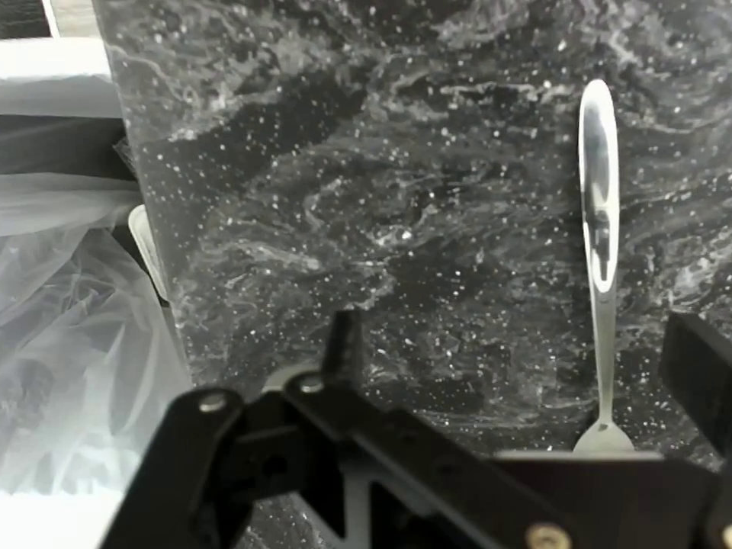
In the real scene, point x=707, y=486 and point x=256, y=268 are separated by 16.8 centimeters, point to point.
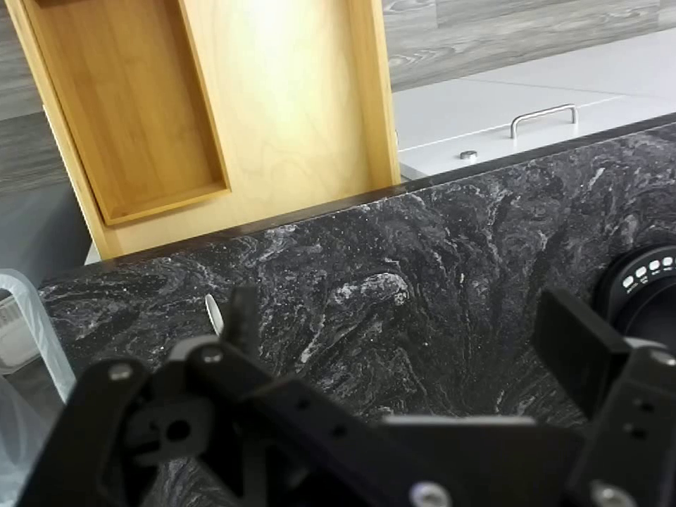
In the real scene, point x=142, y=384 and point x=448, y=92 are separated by 122.7 centimeters, point to point.
